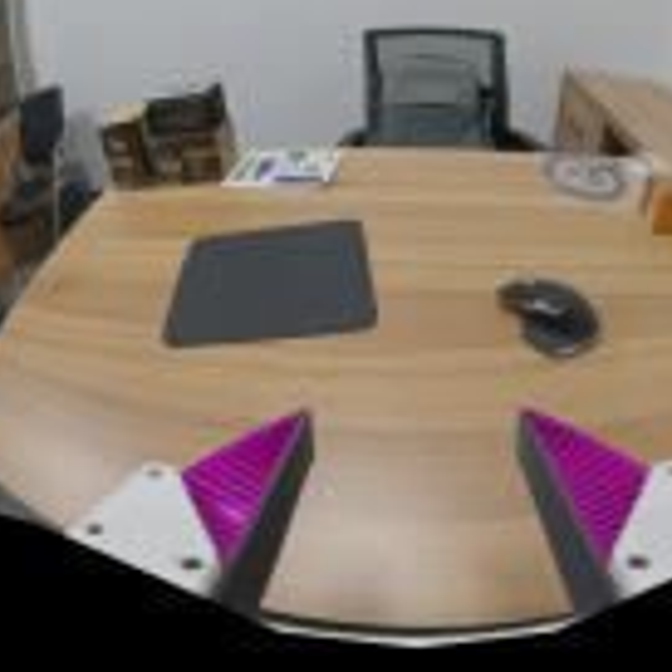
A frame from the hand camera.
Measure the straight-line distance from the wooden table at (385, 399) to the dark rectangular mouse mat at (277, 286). 204 millimeters
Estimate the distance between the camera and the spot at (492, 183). 636 millimeters
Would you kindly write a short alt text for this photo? A gripper with two fingers reaches over a wooden desk in an office.
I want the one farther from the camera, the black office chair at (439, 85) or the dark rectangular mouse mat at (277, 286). The black office chair
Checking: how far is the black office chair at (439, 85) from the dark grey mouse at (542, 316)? 843 millimeters
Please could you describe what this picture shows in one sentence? The picture shows a wooden desk with a few items on it, seen from a gripper, with chairs and a pale wall in the background.
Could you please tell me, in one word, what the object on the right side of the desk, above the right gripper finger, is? Mouse
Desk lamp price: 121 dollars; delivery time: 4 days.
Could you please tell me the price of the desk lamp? The desk lamp costs 121 dollars.
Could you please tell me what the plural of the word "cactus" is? Cacti or cactuses
